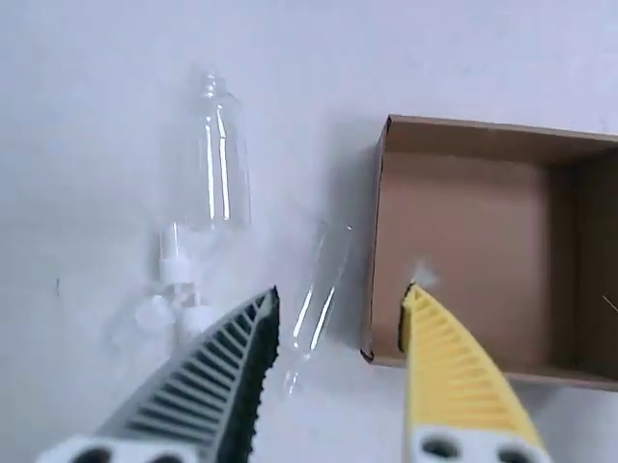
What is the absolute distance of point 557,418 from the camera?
0.298m

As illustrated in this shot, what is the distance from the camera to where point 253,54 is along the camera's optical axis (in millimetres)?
339

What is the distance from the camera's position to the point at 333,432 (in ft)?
0.950

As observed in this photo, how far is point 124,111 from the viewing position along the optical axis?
328 mm

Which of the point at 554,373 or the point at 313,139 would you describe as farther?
the point at 313,139

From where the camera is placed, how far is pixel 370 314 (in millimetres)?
280

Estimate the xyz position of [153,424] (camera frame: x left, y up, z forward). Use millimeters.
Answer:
(30, -37, 83)

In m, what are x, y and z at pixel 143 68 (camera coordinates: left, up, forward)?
(0.128, 0.126, 0.335)

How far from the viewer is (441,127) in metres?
0.286

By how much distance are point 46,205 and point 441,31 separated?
1.070 feet

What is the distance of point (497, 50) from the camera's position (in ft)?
1.134

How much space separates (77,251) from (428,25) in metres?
0.315

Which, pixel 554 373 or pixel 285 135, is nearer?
pixel 554 373

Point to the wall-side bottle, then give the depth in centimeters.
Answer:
(319,294), 30.7 centimeters

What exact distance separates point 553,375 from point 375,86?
0.234 m

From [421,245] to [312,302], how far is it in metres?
0.089

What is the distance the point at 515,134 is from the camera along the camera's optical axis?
0.931 ft

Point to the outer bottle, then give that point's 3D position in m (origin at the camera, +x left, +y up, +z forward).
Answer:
(216, 154), at (0.069, 0.057, 0.323)
